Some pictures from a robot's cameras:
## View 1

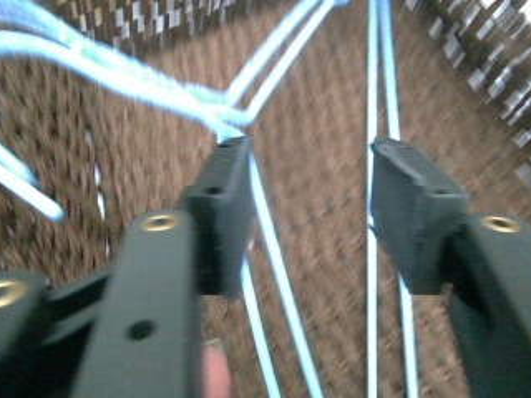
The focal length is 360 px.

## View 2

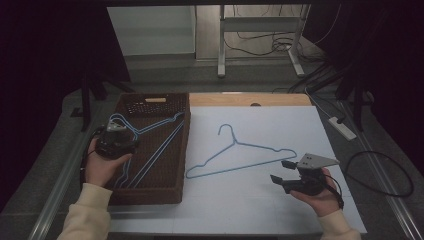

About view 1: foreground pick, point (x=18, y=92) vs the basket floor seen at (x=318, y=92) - point (x=18, y=92)
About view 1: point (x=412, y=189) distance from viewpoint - 0.08 m
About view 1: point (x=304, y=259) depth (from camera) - 0.20 m
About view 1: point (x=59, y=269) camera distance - 0.16 m
